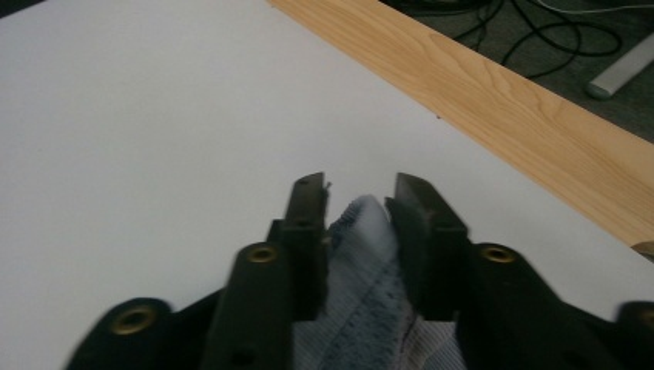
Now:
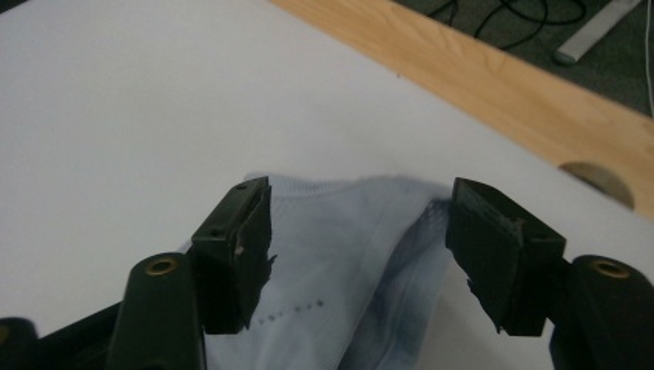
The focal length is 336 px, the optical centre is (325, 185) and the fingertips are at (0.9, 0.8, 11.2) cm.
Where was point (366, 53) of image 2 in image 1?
[399, 84]
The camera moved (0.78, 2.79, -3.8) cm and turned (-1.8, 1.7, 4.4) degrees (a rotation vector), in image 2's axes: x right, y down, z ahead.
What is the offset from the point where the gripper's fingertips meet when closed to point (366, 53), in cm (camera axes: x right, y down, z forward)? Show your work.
Match in image 1: (399, 84)
Lens distortion: small
With the camera's turn undone = (399, 84) rotated by (1.8, -1.7, -4.4) degrees = (381, 68)
Parallax in x = 381 - 366 = 15 px
Pixels from centre = 381 - 325 = 56 px
Depth = (focal length * move right - pixels from centre * move ahead) / parallax = (336 * 0.78 - 56 * (-3.8)) / 15 = (262.08 - (-212.8)) / 15 = 474.88 / 15 = 31.7 cm
Right of the camera = (x - centre x) * depth / focal length = (366 - 325) * 31.7 / 336 = 3.9 cm
Down from the camera = (y - centre y) * depth / focal length = (53 - 185) * 31.7 / 336 = -12.5 cm
From the fingertips = (right, down, depth) - fingertips = (3.9, -12.5, 31.7) - (0.9, 0.8, 11.2) = (3.0, -13.3, 20.5) cm
Would the fingertips close on that exact spot? no
